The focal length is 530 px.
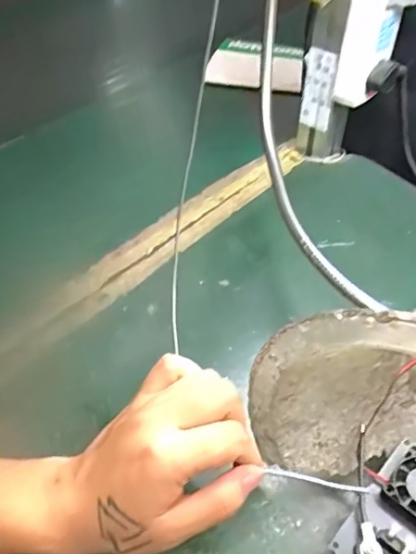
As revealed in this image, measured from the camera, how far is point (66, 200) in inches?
26.83

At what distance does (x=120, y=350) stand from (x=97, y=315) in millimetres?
48

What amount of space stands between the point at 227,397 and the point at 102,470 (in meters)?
0.08

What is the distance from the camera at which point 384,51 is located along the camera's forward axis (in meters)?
0.53

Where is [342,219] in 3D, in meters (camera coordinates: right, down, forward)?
(0.142, -0.061, 0.572)

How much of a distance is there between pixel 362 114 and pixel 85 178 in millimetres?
340

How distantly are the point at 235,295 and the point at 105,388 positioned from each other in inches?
5.93

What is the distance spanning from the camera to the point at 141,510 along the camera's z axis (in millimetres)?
297

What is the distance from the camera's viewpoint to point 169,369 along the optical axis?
0.35 m

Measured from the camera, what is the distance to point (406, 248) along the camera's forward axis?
1.807 ft

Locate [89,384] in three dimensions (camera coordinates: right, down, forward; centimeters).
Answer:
(-9.5, 8.6, 42.6)

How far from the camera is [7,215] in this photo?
65.7cm

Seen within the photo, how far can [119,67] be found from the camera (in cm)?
168.9

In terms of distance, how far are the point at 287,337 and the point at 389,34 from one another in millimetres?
376

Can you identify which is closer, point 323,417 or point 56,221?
point 323,417

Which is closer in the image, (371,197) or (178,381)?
(178,381)

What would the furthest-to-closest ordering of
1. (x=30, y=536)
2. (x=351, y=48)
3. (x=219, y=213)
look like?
(x=219, y=213) > (x=351, y=48) > (x=30, y=536)

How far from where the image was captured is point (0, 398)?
0.42 meters

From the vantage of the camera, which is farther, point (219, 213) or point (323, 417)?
point (219, 213)

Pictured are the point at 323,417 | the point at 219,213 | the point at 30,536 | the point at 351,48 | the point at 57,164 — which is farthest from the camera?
the point at 57,164

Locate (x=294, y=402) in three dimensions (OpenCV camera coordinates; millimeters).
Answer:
(54, 80, 348)

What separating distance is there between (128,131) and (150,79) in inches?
4.17

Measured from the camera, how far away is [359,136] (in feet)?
2.01
